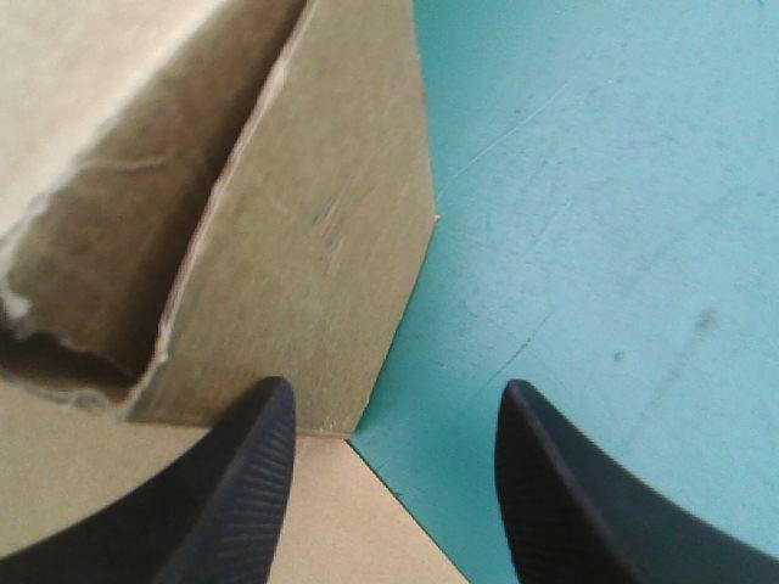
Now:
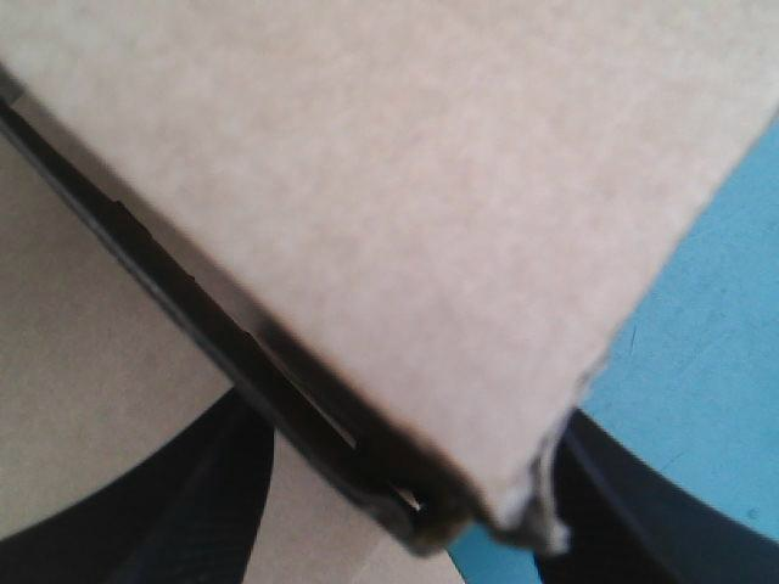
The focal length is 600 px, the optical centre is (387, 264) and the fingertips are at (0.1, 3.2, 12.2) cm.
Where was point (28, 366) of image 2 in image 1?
out of view
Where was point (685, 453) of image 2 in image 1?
[550, 315]
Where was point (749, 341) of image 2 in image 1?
[591, 201]
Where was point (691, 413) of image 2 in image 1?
[550, 278]
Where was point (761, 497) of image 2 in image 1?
[624, 340]
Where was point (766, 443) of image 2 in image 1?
[621, 289]
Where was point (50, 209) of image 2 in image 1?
out of view
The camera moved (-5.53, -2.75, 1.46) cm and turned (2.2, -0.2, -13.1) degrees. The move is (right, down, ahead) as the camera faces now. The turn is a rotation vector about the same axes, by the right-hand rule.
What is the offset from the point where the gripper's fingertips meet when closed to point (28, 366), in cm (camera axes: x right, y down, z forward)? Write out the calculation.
Same point in image 1: out of view, so can't triangulate
Depth ~ 26.6 cm
Right of the camera ~ -15.7 cm
Down from the camera ~ 4.5 cm
From the fingertips = (right, down, depth) - fingertips = (-15.7, 4.5, 26.6) - (0.1, 3.2, 12.2) = (-15.8, 1.3, 14.4) cm
Between the fingers? no
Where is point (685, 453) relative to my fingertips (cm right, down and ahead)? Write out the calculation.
Same point in image 1: (550, 315)
Lens distortion: small
Corrected for the turn = (550, 315) rotated by (-2.2, 0.2, 13.1) degrees = (535, 374)
Parallax in x = 535 - 685 = -150 px
Pixels from centre = 535 - 387 = 148 px
Depth = (focal length * move right - pixels from centre * move ahead) / parallax = (600 * (-5.53) - 148 * 1.46) / (-150) = (-3318 - 216.08) / (-150) = -3534.08 / (-150) = 23.6 cm
Right of the camera = (x - centre x) * depth / focal length = (685 - 387) * 23.6 / 600 = 11.7 cm
Down from the camera = (y - centre y) * depth / focal length = (453 - 264) * 23.6 / 600 = 7.4 cm
From the fingertips = (right, down, depth) - fingertips = (11.7, 7.4, 23.6) - (0.1, 3.2, 12.2) = (11.6, 4.2, 11.4) cm
Between the fingers? no
